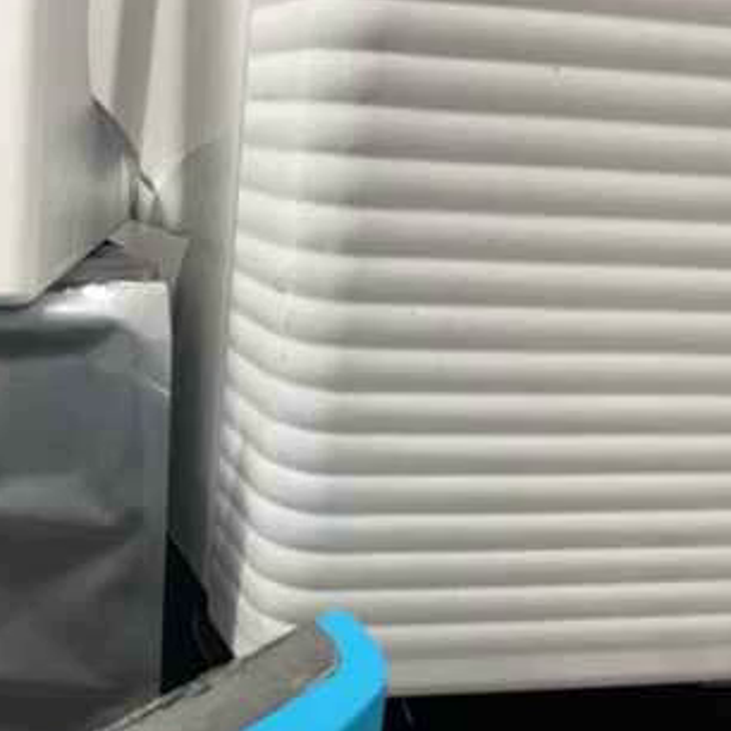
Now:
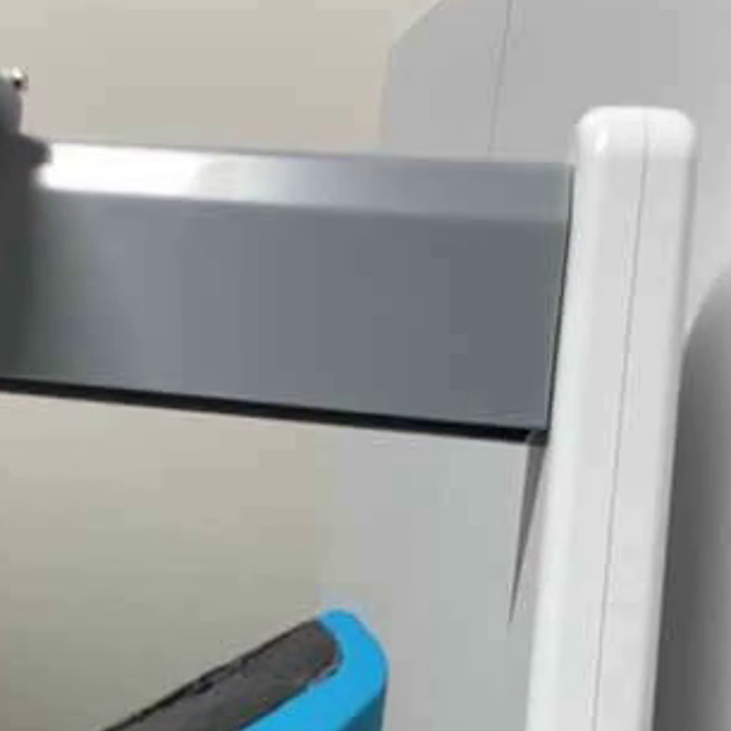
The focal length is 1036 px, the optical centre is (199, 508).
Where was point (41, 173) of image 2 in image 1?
out of view
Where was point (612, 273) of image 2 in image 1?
out of view
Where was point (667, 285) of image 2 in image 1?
out of view
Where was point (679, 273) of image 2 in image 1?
out of view
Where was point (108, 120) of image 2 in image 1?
out of view
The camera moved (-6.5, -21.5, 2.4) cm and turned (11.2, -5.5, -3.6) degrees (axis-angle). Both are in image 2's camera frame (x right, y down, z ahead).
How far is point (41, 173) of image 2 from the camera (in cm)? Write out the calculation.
Match in image 1: out of view, so can't triangulate
Depth ≈ 20.6 cm
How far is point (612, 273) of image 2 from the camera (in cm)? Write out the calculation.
Match in image 1: out of view, so can't triangulate
Depth ≈ 18.2 cm
